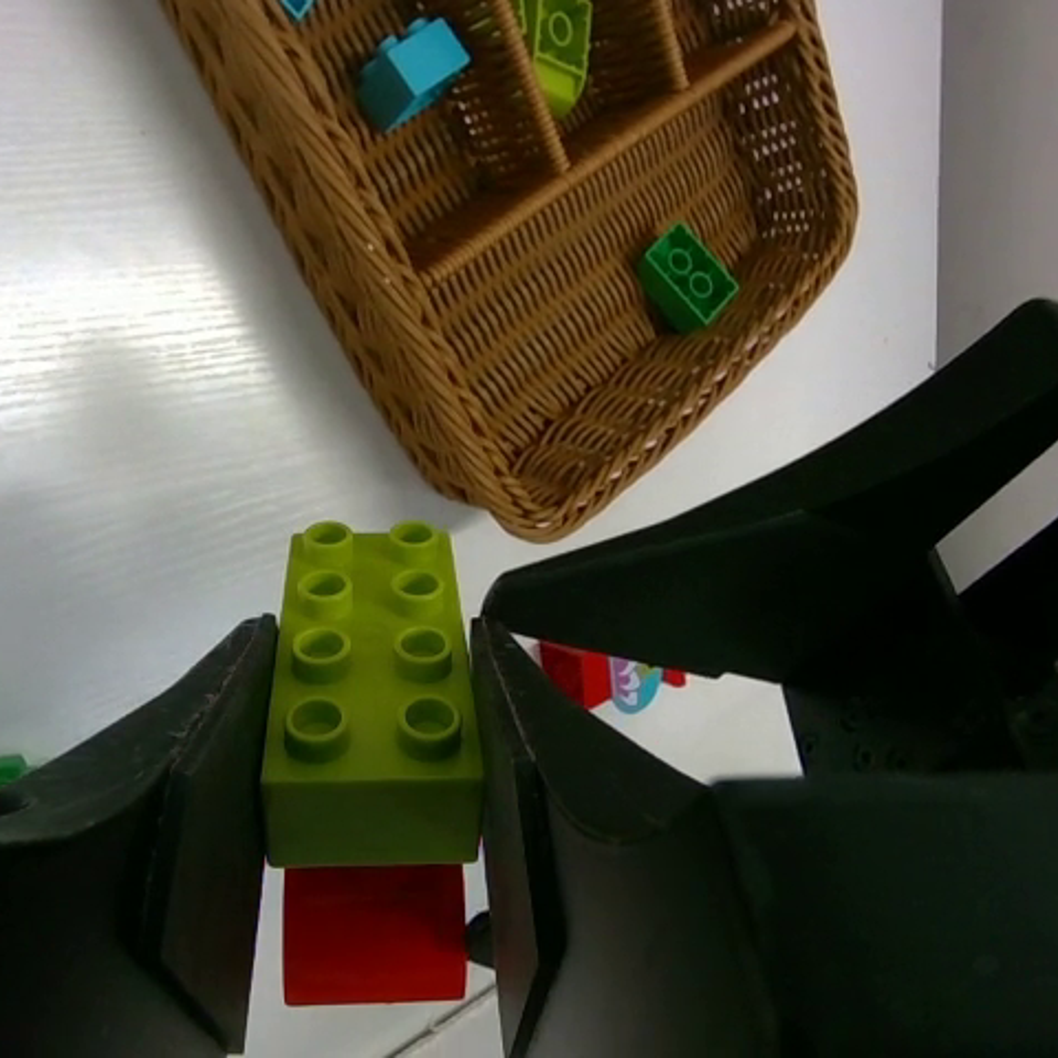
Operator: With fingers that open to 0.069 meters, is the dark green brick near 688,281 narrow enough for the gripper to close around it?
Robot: yes
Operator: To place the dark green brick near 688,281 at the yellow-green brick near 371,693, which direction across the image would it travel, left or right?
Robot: left
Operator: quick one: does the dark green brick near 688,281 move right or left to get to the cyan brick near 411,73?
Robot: left
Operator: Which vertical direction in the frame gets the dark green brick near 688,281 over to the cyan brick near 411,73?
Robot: up
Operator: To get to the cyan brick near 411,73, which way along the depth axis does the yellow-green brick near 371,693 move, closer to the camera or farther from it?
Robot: farther
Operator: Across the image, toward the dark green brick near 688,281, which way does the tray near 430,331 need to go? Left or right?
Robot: right
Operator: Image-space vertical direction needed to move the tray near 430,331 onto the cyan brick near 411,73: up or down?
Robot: up
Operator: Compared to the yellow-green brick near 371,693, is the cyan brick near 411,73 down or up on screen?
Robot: up
